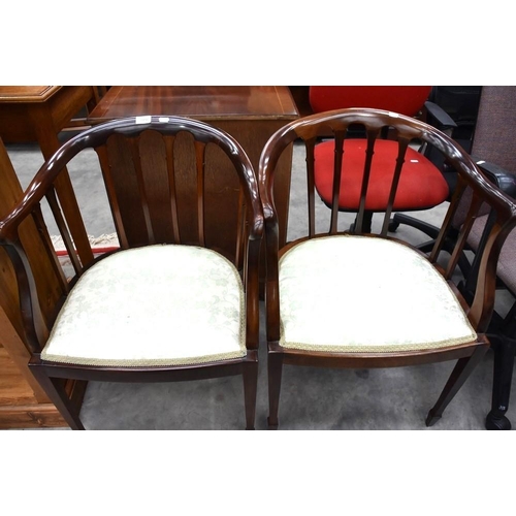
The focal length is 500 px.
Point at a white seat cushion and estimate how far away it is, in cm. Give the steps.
Location: (153, 311)
Edges: (54, 327), (242, 296)
Apparent size = √((242 − 54)² + (327 − 296)²) = 191 px
Physical size ≈ 45.8 cm
Distance = focal length × physical size ÷ apparent size = 500 × 45.8 ÷ 191 = 119.9 cm
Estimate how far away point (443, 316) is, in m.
1.229
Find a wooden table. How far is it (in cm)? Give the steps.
Location: (224, 115)
Edges: (115, 86), (290, 164)
Apparent size = √((290 − 115)² + (164 − 86)²) = 192 px
Physical size ≈ 55.4 cm
Distance = focal length × physical size ÷ apparent size = 500 × 55.4 ÷ 192 = 144.3 cm
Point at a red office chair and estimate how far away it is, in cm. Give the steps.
Location: (384, 159)
Edges: (350, 86), (401, 211)
Apparent size = √((401 − 350)² + (211 − 86)²) = 135 px
Physical size ≈ 44.9 cm
Distance = focal length × physical size ÷ apparent size = 500 × 44.9 ÷ 135 = 166.3 cm
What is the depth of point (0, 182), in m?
1.227
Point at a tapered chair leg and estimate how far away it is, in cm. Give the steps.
Location: (455, 383)
Edges: (426, 425), (486, 345)
Apparent size = √((486 − 426)² + (425 − 345)²) = 100 px
Physical size ≈ 26.4 cm
Distance = focal length × physical size ÷ apparent size = 500 × 26.4 ÷ 100 = 132.0 cm
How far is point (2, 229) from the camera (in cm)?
108.0
